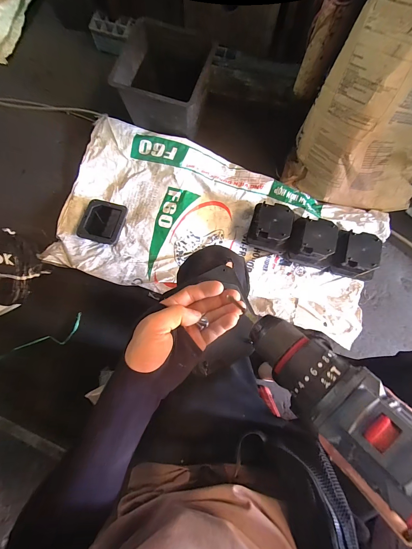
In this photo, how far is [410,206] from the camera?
91.0cm

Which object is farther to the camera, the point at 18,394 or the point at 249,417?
the point at 18,394

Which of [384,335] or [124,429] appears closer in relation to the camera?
[124,429]

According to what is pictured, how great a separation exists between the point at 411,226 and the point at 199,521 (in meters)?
1.106

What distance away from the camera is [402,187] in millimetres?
820

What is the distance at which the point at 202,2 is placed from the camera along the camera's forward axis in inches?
34.69

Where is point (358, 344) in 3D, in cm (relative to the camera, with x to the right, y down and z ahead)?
(49.7, 22.9, 83.4)

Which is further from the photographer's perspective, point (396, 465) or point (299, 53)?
point (299, 53)

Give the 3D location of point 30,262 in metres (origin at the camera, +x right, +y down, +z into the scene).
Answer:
(-0.559, -0.037, 0.816)

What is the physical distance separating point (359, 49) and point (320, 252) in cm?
50.6

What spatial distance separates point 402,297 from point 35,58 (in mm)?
1704

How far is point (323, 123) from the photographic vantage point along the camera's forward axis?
0.746 meters

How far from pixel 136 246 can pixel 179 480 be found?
0.672 meters

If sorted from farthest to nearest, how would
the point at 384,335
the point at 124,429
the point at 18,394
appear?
the point at 384,335
the point at 18,394
the point at 124,429

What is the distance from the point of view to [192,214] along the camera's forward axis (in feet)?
2.891

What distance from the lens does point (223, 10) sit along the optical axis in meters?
0.878

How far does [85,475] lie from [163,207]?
0.755m

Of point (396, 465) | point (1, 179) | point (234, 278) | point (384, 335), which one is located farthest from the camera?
point (1, 179)

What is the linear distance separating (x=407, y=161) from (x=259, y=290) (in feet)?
1.902

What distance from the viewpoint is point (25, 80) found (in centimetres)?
103.7

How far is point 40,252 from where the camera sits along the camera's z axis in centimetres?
84.1

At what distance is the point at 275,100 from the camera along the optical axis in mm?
956

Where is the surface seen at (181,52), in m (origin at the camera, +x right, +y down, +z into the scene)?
(-0.079, -0.717, 0.825)
